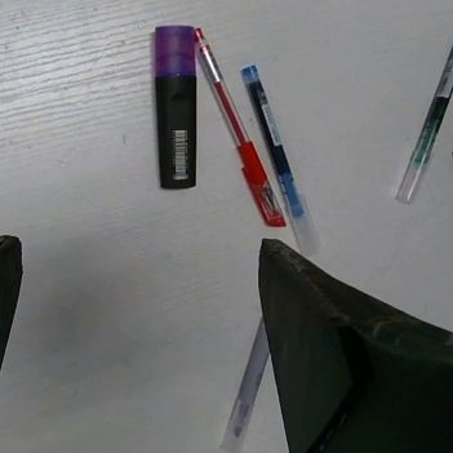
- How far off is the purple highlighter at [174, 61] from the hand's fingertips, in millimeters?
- about 202 mm
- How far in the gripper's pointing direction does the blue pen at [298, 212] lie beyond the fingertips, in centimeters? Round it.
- about 14 cm
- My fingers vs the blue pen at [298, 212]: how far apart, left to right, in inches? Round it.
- right by 4 in
